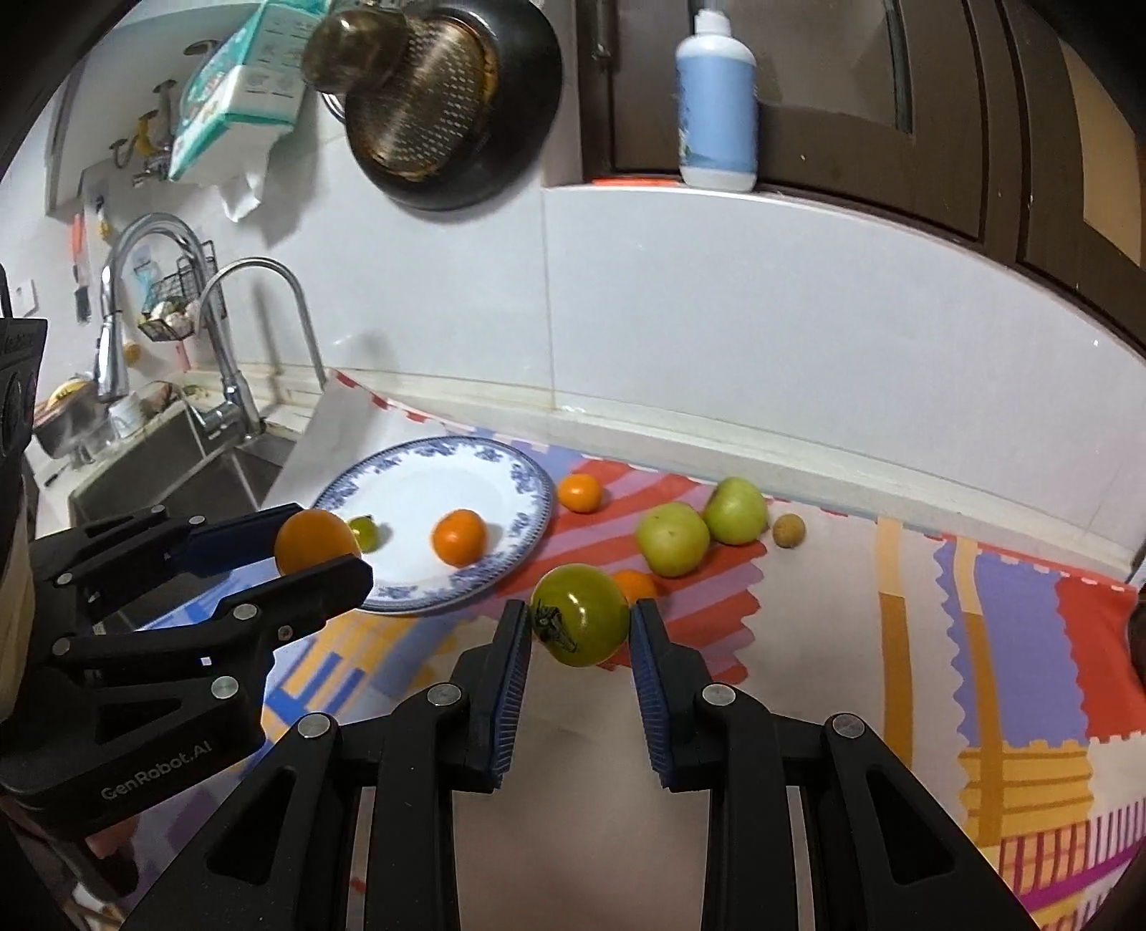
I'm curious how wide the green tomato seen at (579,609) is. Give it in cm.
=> ~2.5 centimetres
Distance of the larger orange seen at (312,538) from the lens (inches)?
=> ~5.2 inches
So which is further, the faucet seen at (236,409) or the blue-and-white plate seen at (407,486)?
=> The faucet
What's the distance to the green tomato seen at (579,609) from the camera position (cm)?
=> ~11.3 centimetres
